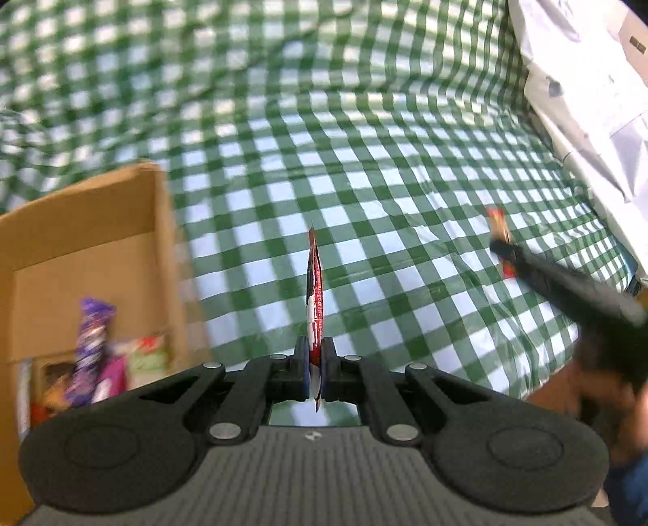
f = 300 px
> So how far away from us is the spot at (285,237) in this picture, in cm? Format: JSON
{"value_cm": 37.8}
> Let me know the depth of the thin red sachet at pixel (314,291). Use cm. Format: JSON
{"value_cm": 15.8}
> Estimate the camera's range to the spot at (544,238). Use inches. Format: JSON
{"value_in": 17.6}
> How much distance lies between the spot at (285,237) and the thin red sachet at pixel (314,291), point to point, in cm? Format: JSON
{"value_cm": 23.0}
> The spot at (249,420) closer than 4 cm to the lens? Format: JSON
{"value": false}
